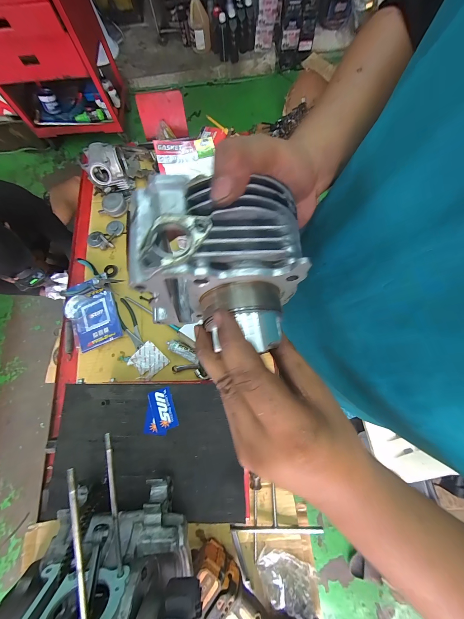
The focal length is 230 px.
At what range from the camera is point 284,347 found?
0.179 metres

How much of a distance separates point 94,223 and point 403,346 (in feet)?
2.836

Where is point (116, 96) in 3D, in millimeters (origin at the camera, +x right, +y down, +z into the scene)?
(-821, -1504, 1629)

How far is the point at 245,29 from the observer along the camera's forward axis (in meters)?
1.659

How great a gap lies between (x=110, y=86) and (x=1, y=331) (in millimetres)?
1812

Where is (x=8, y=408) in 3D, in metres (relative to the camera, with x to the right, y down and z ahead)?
(-1.249, 0.552, 1.289)

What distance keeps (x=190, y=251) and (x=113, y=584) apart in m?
0.416

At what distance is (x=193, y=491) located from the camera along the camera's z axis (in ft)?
1.325

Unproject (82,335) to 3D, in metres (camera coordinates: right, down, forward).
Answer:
(-0.414, 0.071, 0.635)

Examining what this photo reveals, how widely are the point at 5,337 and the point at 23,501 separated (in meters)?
0.917

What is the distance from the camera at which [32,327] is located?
4.682ft

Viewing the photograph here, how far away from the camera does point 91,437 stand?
1.428ft

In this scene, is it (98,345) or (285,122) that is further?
(285,122)

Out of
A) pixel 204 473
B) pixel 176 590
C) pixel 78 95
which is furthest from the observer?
pixel 78 95

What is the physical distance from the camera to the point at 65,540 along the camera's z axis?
337 mm

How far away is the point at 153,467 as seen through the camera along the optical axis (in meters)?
0.419

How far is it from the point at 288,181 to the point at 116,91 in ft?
7.428

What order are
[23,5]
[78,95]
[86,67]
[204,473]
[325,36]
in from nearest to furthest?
[204,473]
[23,5]
[86,67]
[78,95]
[325,36]

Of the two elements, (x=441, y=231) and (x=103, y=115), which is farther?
(x=103, y=115)

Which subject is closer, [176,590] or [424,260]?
[424,260]

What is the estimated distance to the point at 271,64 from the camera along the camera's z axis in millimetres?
1838

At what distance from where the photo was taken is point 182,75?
178.8 cm

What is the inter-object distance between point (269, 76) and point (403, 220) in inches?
99.87
